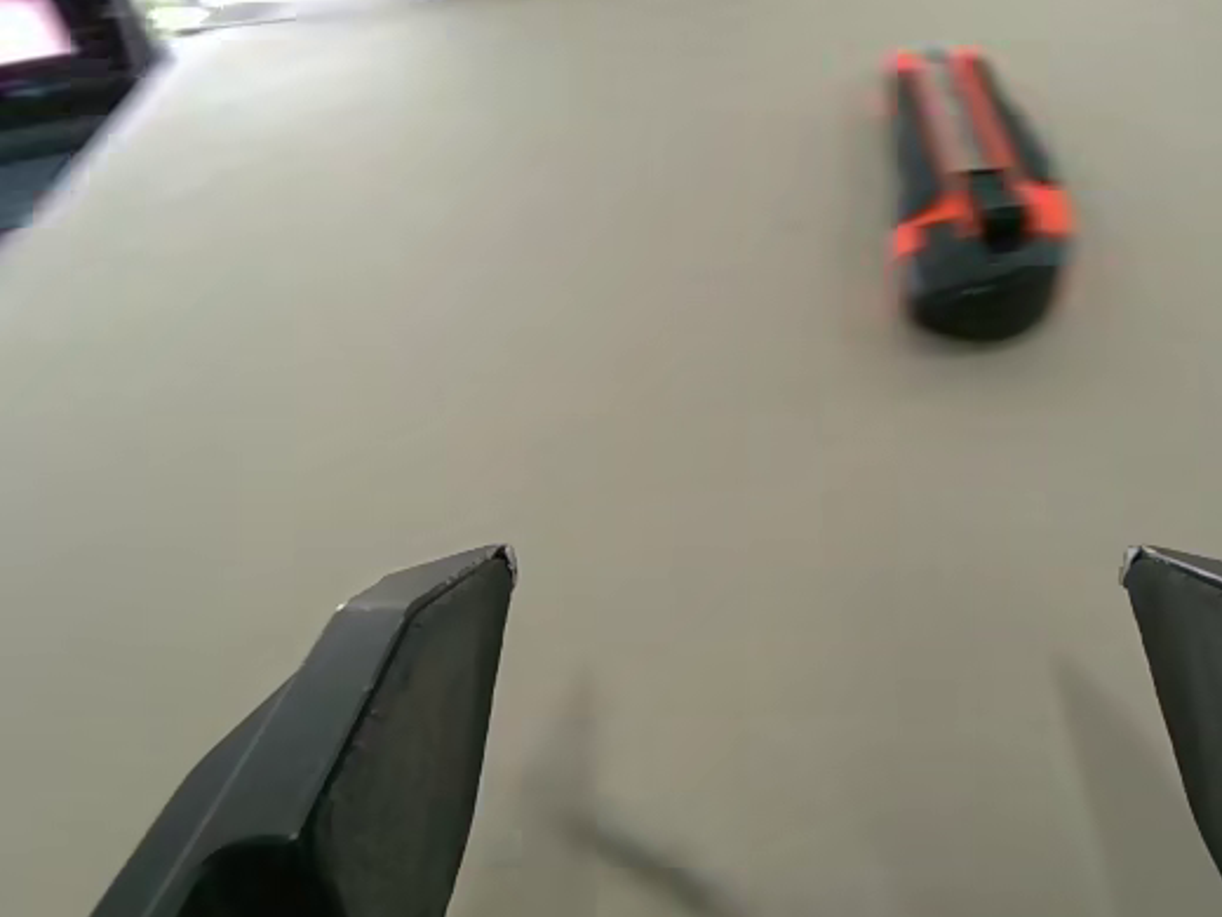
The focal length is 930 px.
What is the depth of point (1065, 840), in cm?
11.2
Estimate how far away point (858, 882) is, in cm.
11.3
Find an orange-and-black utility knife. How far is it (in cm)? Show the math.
Location: (985, 210)
Edge pixels: (900, 194), (1064, 192)
Size in the image = √((1064 − 900)² + (194 − 192)²) = 164 px
Physical size ≈ 3.5 cm
Depth = focal length × physical size ÷ size in the image = 930 × 3.5 ÷ 164 = 19.8 cm
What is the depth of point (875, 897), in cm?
11.2
